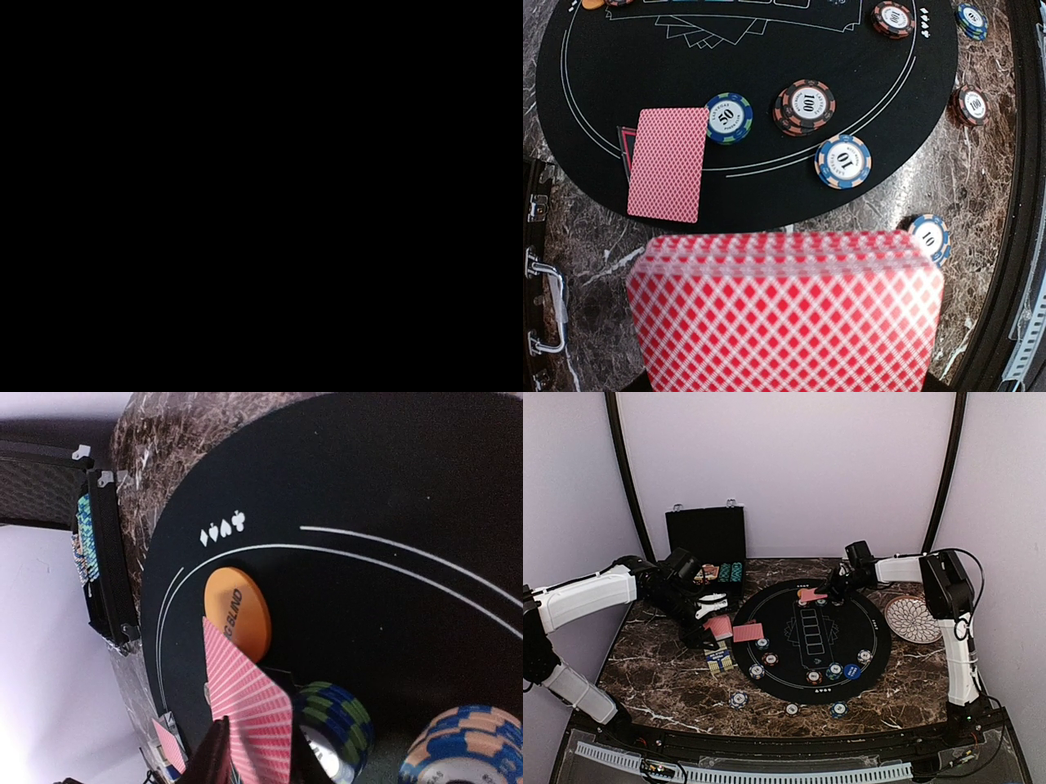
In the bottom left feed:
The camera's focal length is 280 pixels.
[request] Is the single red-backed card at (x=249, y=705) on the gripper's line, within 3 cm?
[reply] yep
